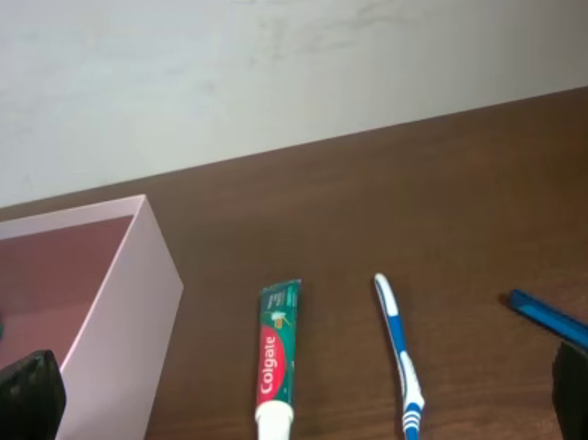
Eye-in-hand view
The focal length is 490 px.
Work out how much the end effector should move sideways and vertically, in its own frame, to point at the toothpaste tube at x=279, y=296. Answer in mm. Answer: 12 left and 144 down
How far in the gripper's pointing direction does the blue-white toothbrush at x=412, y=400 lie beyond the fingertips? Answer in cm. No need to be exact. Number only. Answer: 12
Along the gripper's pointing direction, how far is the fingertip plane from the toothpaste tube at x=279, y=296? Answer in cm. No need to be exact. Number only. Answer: 22
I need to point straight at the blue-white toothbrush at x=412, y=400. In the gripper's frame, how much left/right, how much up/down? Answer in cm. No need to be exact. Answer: 6 right and 14 down
